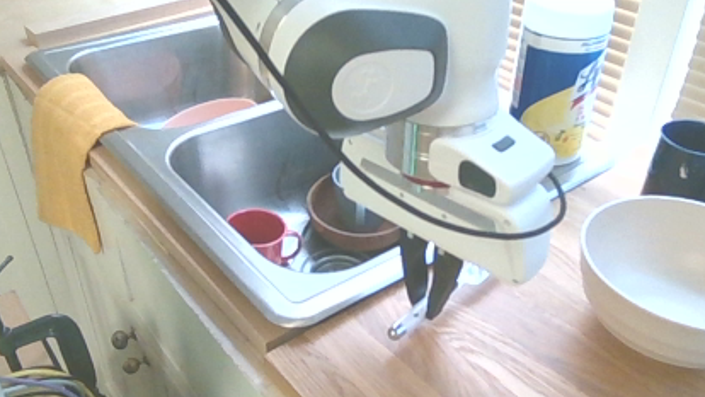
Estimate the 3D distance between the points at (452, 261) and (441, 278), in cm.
2.0
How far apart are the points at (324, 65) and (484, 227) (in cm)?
19.3
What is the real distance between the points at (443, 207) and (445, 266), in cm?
6.7
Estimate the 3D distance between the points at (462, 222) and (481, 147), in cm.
7.6
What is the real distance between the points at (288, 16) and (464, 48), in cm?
11.9
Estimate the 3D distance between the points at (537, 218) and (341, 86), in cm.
18.5
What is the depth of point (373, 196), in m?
0.603
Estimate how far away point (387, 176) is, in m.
0.577
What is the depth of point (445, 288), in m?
0.611
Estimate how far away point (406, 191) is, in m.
0.567
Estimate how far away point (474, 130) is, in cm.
48.5
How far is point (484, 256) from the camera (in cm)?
52.9
